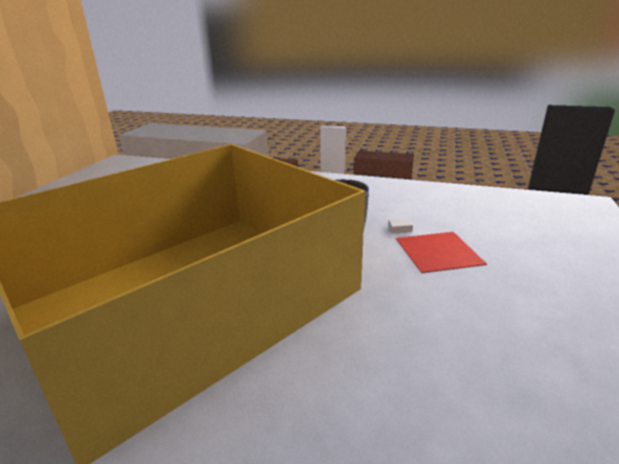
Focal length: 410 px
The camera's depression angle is 29°.
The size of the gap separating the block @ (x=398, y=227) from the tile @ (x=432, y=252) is 0.6 inches.
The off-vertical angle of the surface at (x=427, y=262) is 90°.
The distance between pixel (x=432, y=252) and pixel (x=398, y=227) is 3.2 inches.
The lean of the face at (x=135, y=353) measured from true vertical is 0°.
